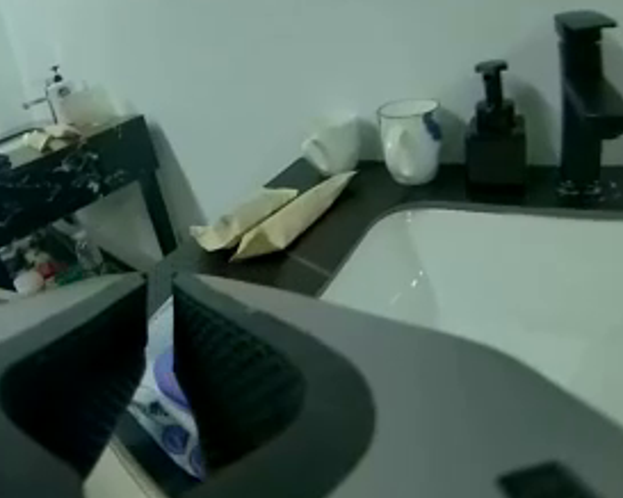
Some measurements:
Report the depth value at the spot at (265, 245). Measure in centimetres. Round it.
About 37 centimetres.
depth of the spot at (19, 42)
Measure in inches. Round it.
About 35 inches.
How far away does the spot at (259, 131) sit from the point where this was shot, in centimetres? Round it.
About 61 centimetres from the camera.
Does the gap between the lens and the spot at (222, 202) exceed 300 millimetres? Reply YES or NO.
YES
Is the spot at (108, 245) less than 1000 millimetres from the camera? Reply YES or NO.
NO
